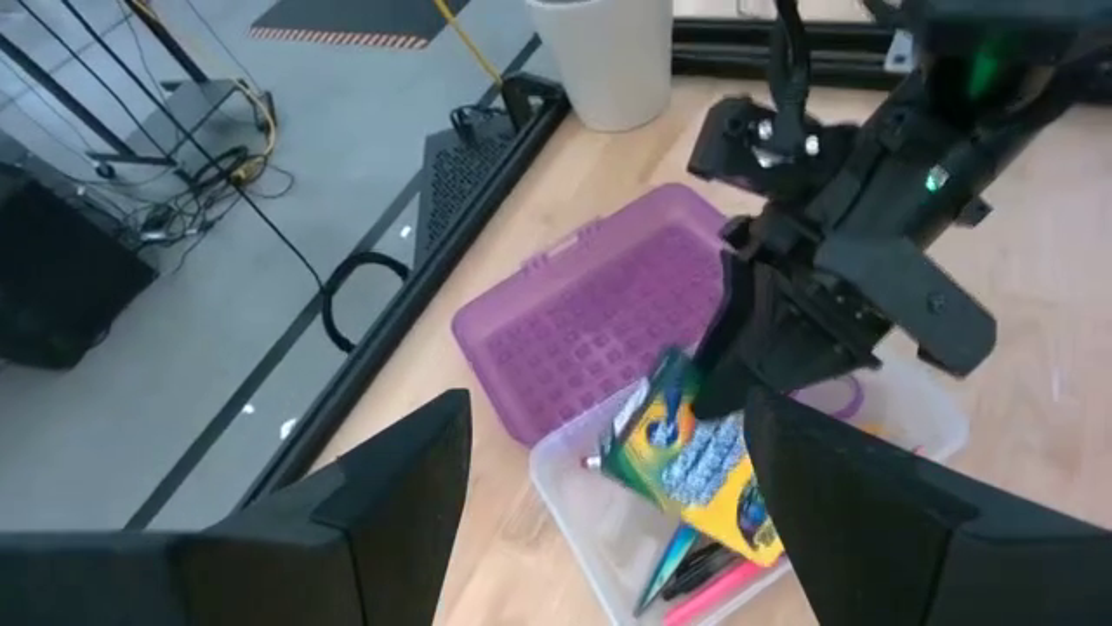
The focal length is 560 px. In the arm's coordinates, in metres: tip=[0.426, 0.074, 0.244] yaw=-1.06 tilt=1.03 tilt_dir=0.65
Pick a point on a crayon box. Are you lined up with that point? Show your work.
Crayon box: at (697, 456)
Spot straight below the gripper: below the image
Offset right in the image ≈ 0.018 m
Offset up in the image ≈ 0.060 m
Image right, in the arm's axes = (cos(yaw), sin(yaw)) = (cos(-1.06), sin(-1.06)) = (0.489, -0.872)
Image up, in the arm's axes = (-sin(yaw), cos(yaw)) = (0.872, 0.489)
Move = offset right × image right + offset up × image up = 0.018 × (0.489, -0.872) + 0.060 × (0.872, 0.489) = (0.061, 0.014) m
Goal = tip + move = (0.426, 0.074) + (0.061, 0.014) = (0.487, 0.088) m
Length of the move = √(0.061² + 0.014²) = 0.063 m
Lined up (within 0.02 m)? 0.063 ≥ 0.02, so no
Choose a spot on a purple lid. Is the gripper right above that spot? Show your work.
Purple lid: at (591, 313)
Spot straight below the gripper: below the image
Offset right in the image ≈ -0.041 m
Offset up in the image ≈ 0.207 m
Image right, in the arm's axes = (cos(yaw), sin(yaw)) = (cos(-1.06), sin(-1.06)) = (0.489, -0.872)
Image up, in the arm's axes = (-sin(yaw), cos(yaw)) = (0.872, 0.489)
Move = offset right × image right + offset up × image up = -0.041 × (0.489, -0.872) + 0.207 × (0.872, 0.489) = (0.160, 0.137) m
Goal = tip + move = (0.426, 0.074) + (0.160, 0.137) = (0.586, 0.211) m
Length of the move = √(0.160² + 0.137²) = 0.211 m
Lined up (within 0.02 m)? 0.211 ≥ 0.02, so no
